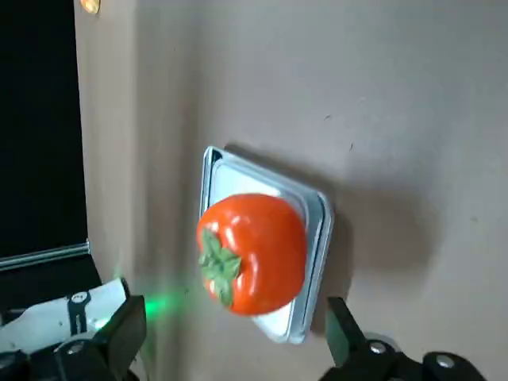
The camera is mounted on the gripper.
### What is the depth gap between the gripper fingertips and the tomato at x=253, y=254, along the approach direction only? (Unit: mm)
About 35 millimeters.

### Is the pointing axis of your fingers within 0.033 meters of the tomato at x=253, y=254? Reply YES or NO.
YES.

